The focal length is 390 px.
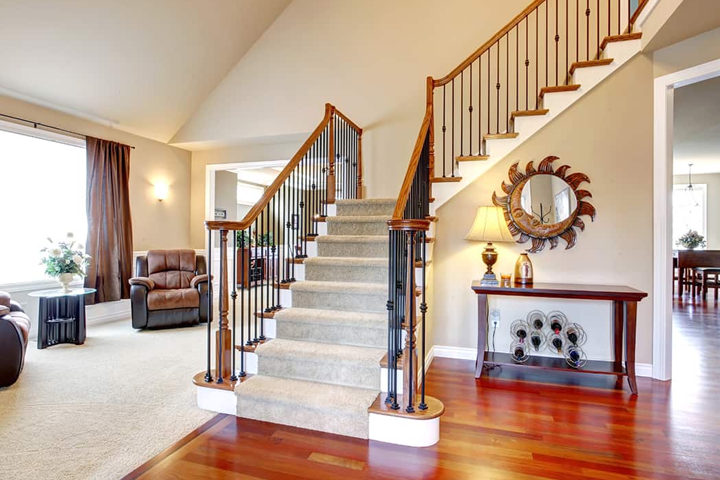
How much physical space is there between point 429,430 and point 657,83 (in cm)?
318

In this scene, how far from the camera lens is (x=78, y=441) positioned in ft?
7.12

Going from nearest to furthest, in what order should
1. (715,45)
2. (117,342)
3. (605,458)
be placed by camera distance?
(605,458)
(715,45)
(117,342)

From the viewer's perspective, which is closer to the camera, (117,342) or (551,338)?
(551,338)

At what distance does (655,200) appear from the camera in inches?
125

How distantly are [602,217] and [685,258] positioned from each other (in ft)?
18.1

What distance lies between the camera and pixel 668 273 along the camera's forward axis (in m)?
3.14

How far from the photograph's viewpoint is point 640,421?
2472 mm

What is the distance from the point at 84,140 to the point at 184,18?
1.98 meters

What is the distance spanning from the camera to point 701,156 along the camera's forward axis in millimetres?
7244

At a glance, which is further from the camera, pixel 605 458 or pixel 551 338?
pixel 551 338

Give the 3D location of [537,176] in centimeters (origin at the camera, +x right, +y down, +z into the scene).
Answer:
(157, -56, 349)

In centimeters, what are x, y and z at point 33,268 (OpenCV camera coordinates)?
(-374, 32, 448)

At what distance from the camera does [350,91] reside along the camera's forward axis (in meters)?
5.13

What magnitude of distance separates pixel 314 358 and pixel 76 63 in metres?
4.22

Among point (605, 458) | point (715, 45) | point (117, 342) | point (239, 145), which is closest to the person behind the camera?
point (605, 458)

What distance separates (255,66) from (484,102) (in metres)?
3.24

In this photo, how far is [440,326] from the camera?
3808 mm

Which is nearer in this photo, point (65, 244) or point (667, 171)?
point (667, 171)

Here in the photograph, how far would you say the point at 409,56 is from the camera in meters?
4.88

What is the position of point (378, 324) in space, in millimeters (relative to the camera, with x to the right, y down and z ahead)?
(130, 581, 2704)

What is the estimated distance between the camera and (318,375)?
2590 mm

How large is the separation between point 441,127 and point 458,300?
218 cm
